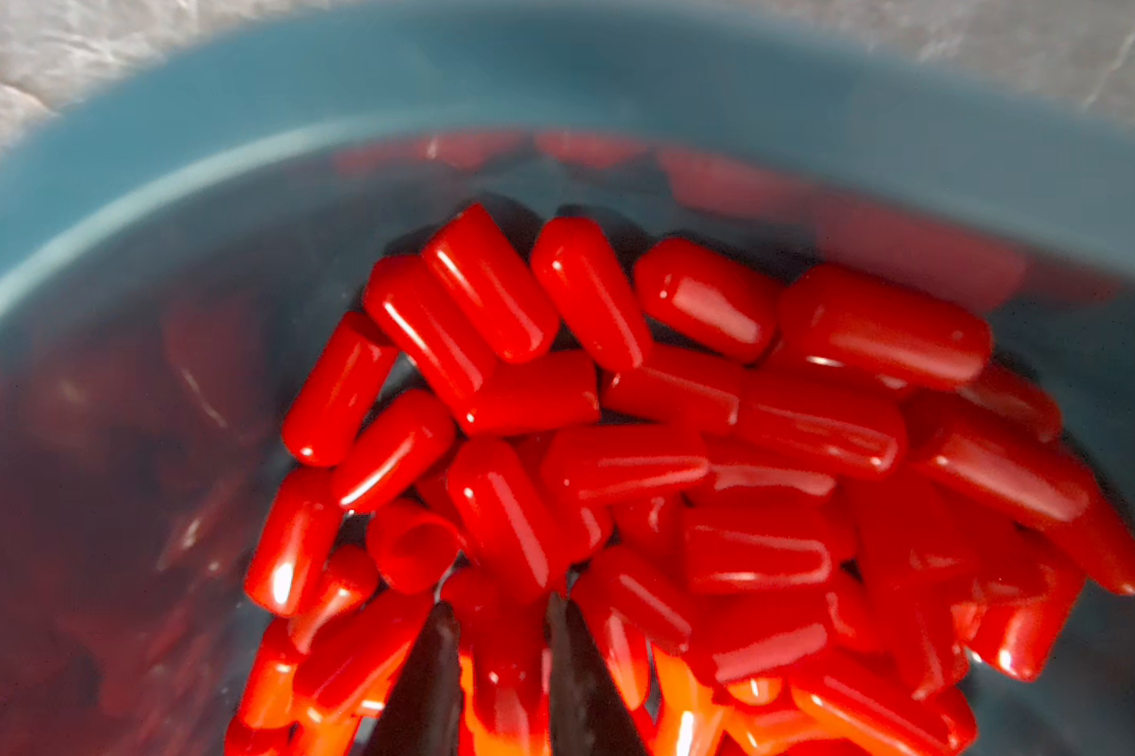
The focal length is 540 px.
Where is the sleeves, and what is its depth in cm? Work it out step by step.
Position in the image: (807, 329)
Edge pixels: (876, 375), (888, 282)
Span in the image = sqrt((888 - 876)^2 + (375 - 282)^2) = 94 px
Real span ≈ 1.2 cm
Depth = focal length * real span / span in the image = 540 * 1.2 / 94 = 6.9 cm
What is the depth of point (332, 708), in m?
0.09
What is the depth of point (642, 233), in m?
0.08
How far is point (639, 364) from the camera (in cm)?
8.3
